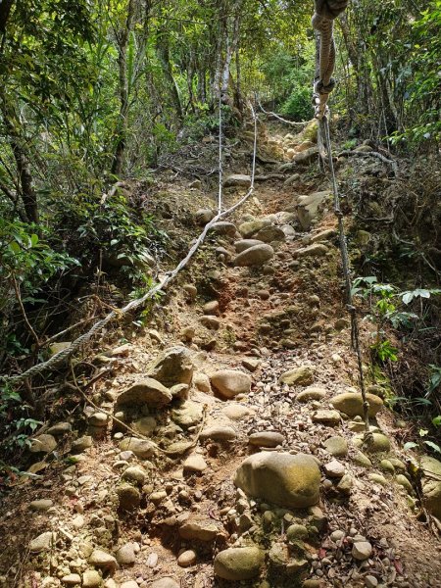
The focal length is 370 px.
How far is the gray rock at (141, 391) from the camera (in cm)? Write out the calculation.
Opposite edges: (118, 396), (172, 398)
Actual size ≈ 29.2 cm
Apparent size = √((172 − 118)² + (398 − 396)²) = 54 px
Depth = focal length × actual size / apparent size = 370 × 29.2 / 54 = 200.1 cm
